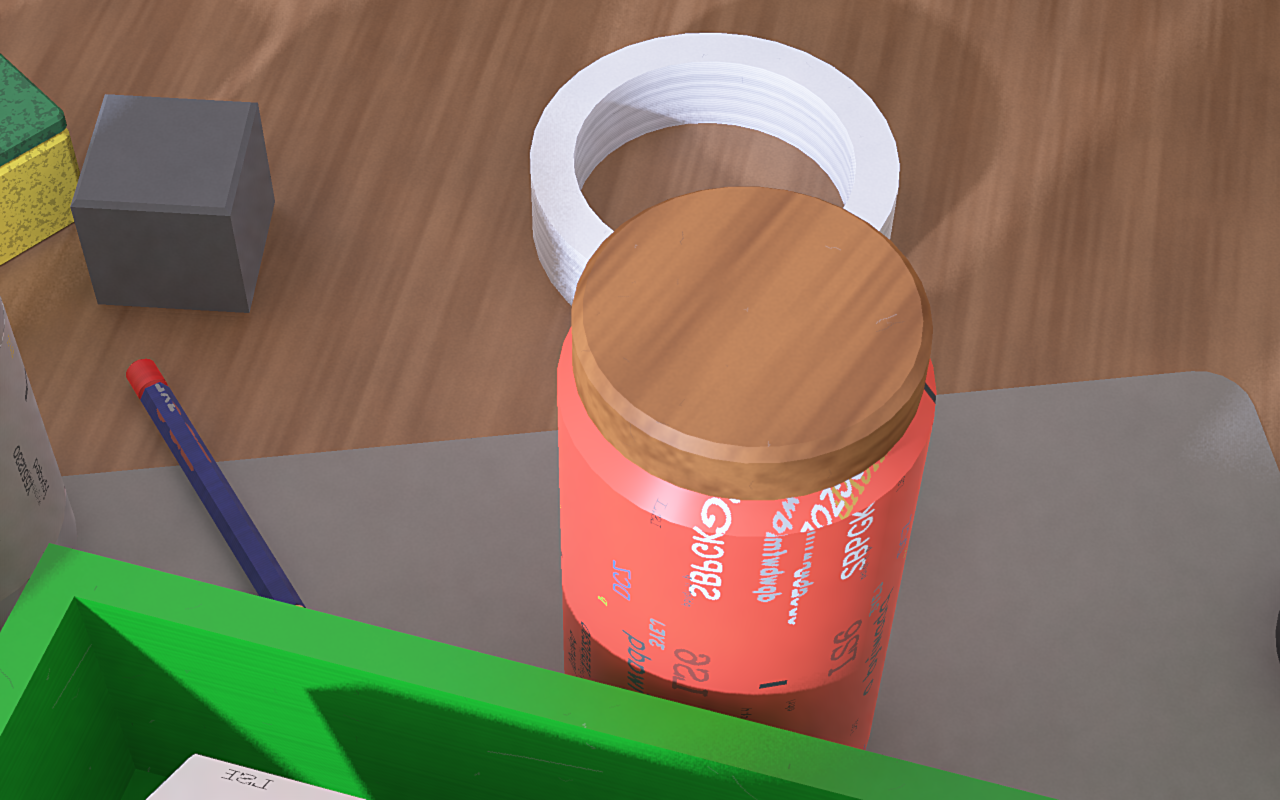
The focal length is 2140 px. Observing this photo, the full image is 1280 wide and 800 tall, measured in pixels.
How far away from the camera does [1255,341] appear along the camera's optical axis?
1.873 feet

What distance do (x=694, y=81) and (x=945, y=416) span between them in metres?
0.125

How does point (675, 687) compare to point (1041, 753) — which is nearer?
point (675, 687)

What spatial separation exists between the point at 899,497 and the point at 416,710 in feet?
0.351

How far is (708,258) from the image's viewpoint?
1.281 feet

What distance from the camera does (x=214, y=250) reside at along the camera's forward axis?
0.551 metres

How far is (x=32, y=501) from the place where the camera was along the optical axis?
48.9 cm

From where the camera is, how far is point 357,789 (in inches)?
18.12

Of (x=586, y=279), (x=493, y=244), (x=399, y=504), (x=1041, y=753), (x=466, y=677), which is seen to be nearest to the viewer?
(x=586, y=279)

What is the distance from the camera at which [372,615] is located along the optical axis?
0.514 metres

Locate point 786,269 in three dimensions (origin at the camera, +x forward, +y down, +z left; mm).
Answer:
(389, -24, -27)

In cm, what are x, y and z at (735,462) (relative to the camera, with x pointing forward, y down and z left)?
(36.5, 1.1, -1.6)

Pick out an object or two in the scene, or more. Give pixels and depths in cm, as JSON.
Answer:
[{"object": "jar", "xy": [742, 457], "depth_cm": 36.5}, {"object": "block", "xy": [175, 203], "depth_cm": 54.0}]

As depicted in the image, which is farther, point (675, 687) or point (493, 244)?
point (493, 244)

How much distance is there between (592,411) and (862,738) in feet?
0.424

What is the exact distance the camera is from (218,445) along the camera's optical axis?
54.5cm

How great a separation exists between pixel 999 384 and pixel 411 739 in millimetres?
202

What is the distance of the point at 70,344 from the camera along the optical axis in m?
0.564
